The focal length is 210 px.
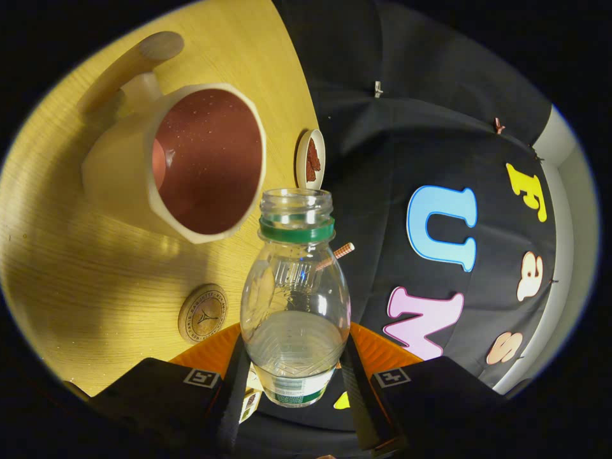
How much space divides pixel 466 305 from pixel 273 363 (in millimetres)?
721

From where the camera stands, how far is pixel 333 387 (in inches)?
20.03

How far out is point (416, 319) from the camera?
525 mm

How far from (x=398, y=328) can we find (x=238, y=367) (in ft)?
2.025

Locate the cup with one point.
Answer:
(183, 163)

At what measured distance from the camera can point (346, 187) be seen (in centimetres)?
67.5

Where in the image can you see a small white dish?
[310, 159]

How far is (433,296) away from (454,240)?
0.715 ft

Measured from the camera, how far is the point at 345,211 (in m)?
0.654

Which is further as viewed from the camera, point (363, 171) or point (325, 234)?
point (363, 171)

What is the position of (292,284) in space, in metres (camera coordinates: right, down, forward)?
(-0.006, 0.027, 0.087)

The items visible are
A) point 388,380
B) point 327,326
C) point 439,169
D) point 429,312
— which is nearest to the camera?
point 388,380

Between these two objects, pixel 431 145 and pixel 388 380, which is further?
pixel 431 145

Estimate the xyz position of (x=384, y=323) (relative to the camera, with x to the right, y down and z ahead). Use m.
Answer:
(0.243, 0.322, 0.542)

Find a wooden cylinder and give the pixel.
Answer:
(139,63)

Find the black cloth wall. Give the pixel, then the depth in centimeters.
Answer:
(394, 146), 68.6 centimeters

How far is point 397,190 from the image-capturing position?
2.095 feet

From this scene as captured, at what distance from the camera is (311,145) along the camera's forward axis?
1.715 ft

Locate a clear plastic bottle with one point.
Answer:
[294,299]

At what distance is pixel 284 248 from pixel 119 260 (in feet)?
0.461

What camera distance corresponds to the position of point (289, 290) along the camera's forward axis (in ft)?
0.286

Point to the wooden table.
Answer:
(94, 268)

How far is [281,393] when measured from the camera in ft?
0.327
